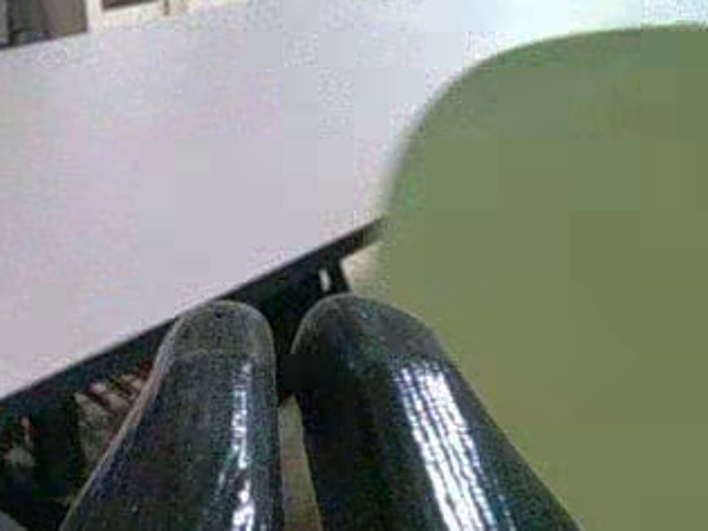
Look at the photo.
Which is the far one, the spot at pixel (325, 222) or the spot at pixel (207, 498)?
The spot at pixel (325, 222)
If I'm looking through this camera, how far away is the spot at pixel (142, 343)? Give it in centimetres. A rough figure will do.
40 centimeters
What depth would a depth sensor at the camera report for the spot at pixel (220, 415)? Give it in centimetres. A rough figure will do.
7 centimeters
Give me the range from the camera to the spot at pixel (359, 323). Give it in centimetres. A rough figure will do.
8 centimeters
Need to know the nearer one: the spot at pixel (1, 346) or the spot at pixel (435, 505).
The spot at pixel (435, 505)
